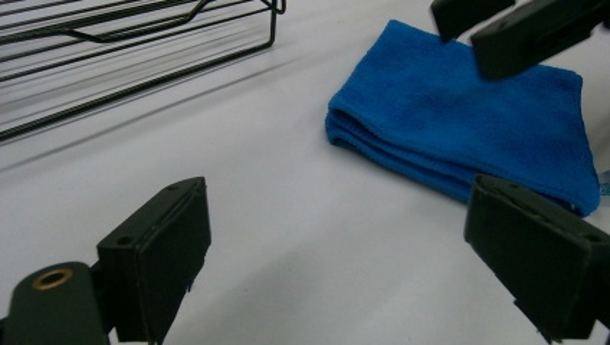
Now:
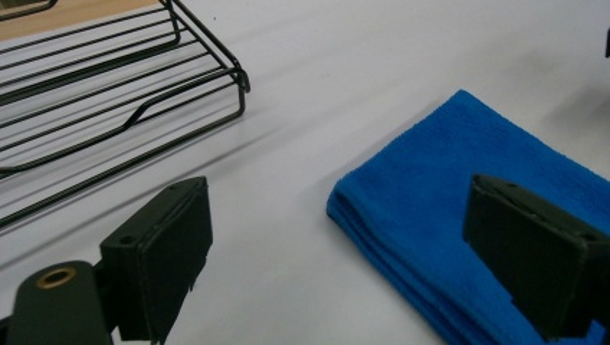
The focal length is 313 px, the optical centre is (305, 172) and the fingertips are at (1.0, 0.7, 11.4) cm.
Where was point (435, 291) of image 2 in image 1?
[446, 162]
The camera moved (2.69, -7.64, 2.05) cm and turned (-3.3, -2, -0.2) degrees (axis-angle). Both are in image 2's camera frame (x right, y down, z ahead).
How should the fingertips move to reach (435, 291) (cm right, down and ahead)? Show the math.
In image 1: (446, 162)
Lens distortion: small
Corrected for the turn = (446, 162) rotated by (3.3, 2, 0.2) degrees = (460, 144)
Shift in y = 144 - 291 = -147 px
Pixels from centre = 144 - 172 = -28 px
Depth = (focal length · move down - pixels from centre · move ahead) / shift = (313 · (-7.64) - (-28) · 2.05) / (-147) = (-2391.32 - (-57.4)) / (-147) = -2333.92 / (-147) = 15.9 cm
Right of the camera = (x - centre x) · depth / focal length = (435 - 305) · 15.9 / 313 = 6.6 cm
Down from the camera = (y - centre y) · depth / focal length = (291 - 172) · 15.9 / 313 = 6.0 cm
Offset = (right, down, depth) - fingertips = (6.6, 6.0, 15.9) - (1.0, 0.7, 11.4) = (5.6, 5.3, 4.5) cm
Between the fingers? no
